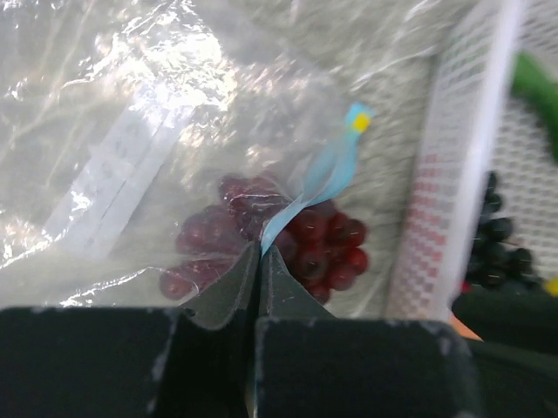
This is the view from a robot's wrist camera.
Q1. Check whether the distance from the camera to point (148, 162) exceeds 0.5 meters. True or false?
A1. false

Q2. Can you tell how far point (240, 138) is from the camera?
A2. That's 0.249 meters.

Q3. Depth to point (505, 77), please.
A3. Maybe 0.194 meters.

Q4. Is point (17, 207) in excess of 0.093 meters from the lens? True or false?
A4. true

Q5. How far is point (338, 29) from where the picture was taken?
A5. Maybe 0.253 meters.

Q6. Is the camera more than 0.1 meters away from point (540, 20)? True or false?
A6. true

Q7. From where this photo was taken, how far away is point (57, 102)?
A7. I'd say 0.219 meters.

